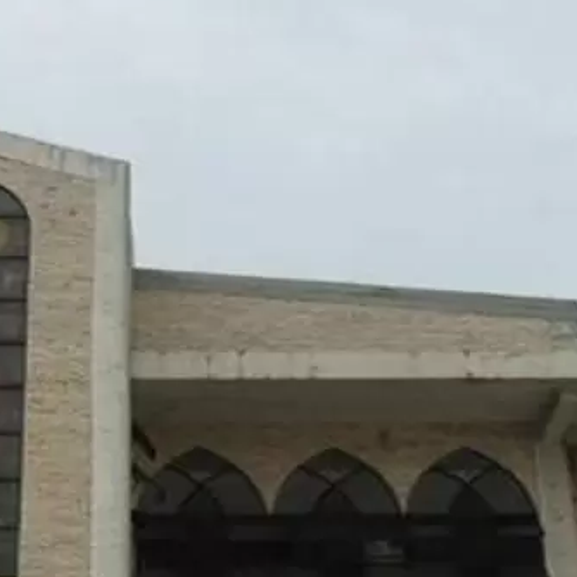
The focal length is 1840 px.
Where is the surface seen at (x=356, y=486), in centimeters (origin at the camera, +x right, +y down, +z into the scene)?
(77, 223, 2111)

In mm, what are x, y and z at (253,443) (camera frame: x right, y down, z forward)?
(-409, 1759, 21203)

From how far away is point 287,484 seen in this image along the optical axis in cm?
2107

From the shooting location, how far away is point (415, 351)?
20.9 metres

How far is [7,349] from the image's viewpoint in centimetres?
1959

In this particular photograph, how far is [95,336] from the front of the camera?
19578 millimetres

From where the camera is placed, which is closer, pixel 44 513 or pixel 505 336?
pixel 44 513

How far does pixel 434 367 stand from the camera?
67.2ft

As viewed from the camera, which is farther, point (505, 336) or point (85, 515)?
point (505, 336)

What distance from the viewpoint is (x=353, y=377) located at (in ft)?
67.0

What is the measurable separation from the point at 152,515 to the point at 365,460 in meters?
2.51

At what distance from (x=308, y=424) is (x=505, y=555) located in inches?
103

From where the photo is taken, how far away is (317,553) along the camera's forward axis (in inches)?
809

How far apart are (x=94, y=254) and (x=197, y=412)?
224cm

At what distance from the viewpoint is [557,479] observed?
2123 centimetres

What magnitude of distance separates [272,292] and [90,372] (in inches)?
126

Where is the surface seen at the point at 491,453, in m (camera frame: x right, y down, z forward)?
(2.31, 1.87, 21.34)

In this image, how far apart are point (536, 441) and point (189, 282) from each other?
441cm

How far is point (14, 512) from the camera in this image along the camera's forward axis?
1865cm

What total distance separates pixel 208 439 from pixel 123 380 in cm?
215
